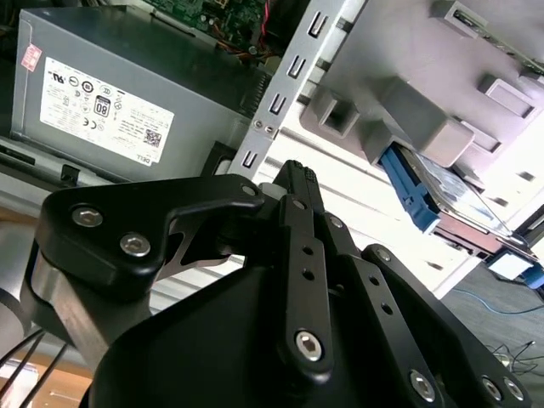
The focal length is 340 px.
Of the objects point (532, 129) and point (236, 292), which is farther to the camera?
point (532, 129)

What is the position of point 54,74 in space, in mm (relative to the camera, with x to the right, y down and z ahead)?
(-127, -75, 196)

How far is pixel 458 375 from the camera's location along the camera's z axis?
81 mm

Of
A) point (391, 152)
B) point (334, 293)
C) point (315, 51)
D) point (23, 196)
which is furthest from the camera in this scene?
point (23, 196)

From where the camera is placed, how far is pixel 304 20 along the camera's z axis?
162 mm

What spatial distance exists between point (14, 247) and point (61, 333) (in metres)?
0.429

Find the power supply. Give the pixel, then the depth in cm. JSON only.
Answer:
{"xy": [101, 101], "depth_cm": 20.3}

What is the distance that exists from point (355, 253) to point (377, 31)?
0.909 ft

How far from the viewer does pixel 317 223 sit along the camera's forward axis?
12.4 cm

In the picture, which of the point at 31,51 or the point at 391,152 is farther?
the point at 391,152

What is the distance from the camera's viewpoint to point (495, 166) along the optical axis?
38.6 cm

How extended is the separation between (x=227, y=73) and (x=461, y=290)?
1.722 meters

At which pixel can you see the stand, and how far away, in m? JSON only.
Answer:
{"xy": [409, 101], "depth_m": 0.284}

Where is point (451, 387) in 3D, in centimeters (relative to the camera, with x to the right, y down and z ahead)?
(4.4, 4.5, 8.1)

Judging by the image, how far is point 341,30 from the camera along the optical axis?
31.8 cm

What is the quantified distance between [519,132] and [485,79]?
0.076 meters

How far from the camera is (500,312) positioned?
65.69 inches

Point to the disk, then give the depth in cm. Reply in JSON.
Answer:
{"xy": [460, 193], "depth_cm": 29.5}

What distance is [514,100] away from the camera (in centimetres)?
33.1

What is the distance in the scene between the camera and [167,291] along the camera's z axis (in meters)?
0.512
